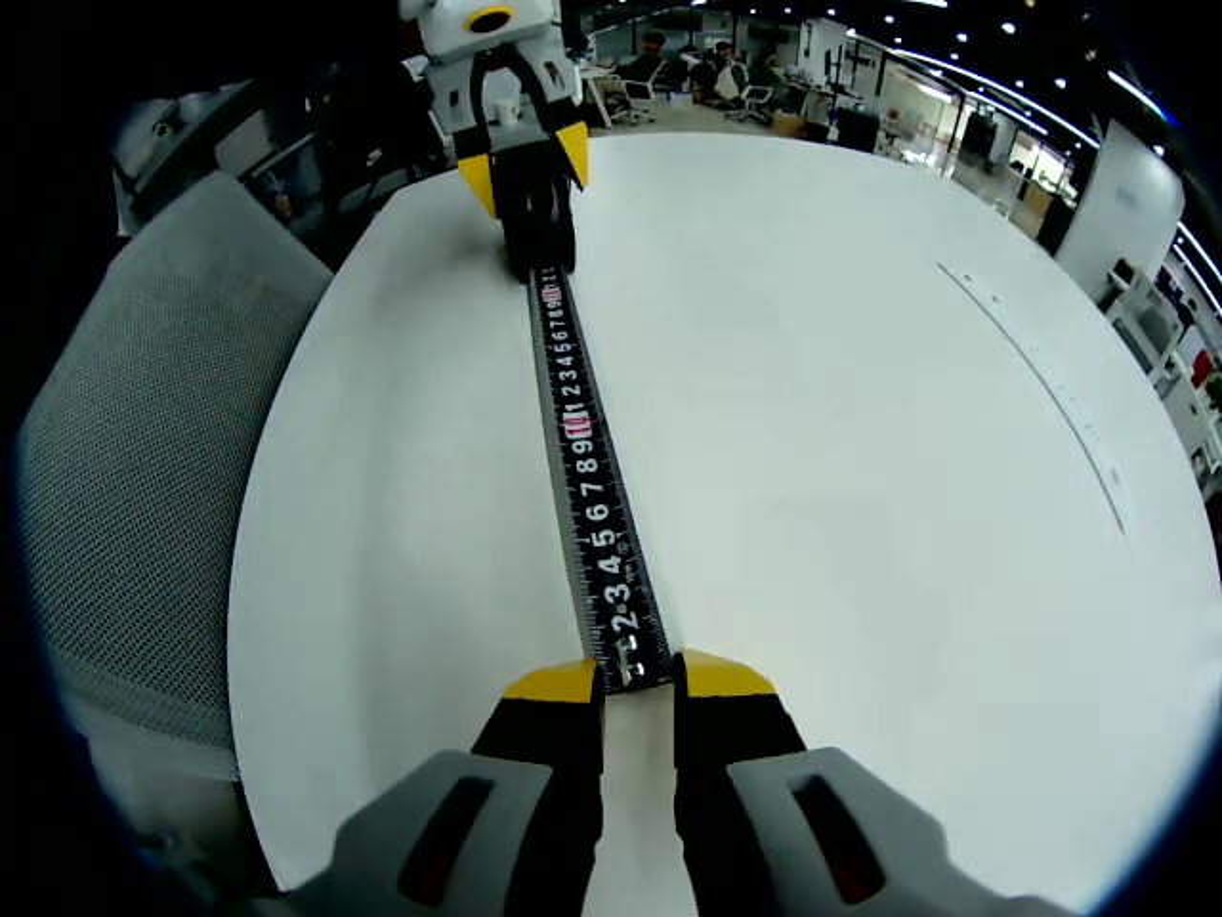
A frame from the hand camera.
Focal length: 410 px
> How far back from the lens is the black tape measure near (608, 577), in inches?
The camera is 5.0 inches from the black tape measure near (608, 577).
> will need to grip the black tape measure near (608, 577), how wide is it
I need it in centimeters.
The black tape measure near (608, 577): about 2.4 centimeters.
